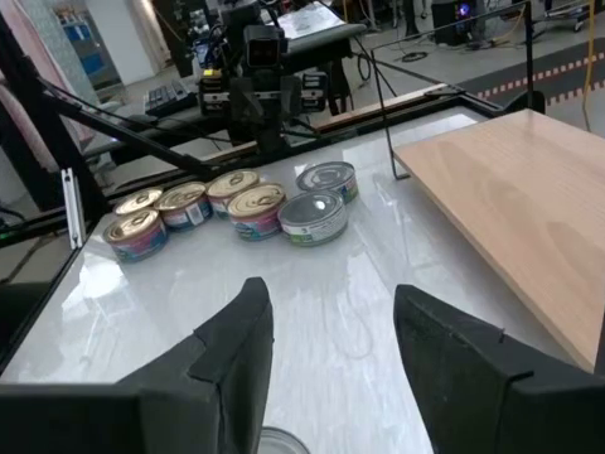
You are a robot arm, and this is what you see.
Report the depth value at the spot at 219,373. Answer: 0.060 metres
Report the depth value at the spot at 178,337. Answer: 0.419 metres
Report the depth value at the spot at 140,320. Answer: 0.458 metres
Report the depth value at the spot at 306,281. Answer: 0.442 metres
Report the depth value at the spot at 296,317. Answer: 0.398 metres
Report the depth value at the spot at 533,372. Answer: 0.061 metres
